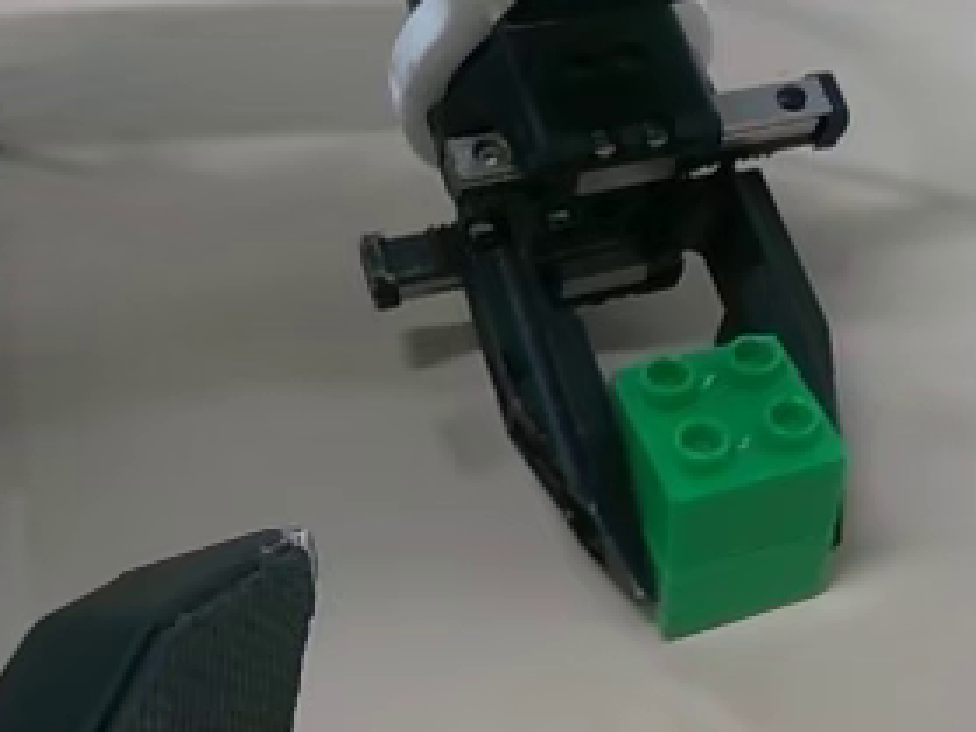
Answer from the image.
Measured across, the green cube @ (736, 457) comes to 3.3 centimetres.
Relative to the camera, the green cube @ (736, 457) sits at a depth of 21.1 centimetres.
